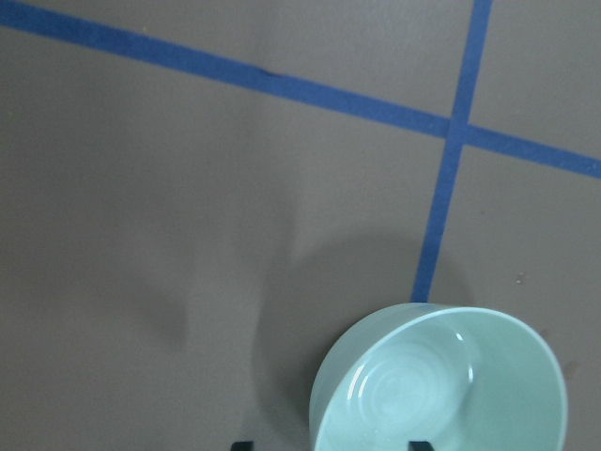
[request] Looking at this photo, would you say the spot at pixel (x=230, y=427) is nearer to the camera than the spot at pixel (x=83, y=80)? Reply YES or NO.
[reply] NO.
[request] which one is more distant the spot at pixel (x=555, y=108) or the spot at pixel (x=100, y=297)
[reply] spot at pixel (x=555, y=108)
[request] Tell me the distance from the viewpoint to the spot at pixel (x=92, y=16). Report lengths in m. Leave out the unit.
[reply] 0.169
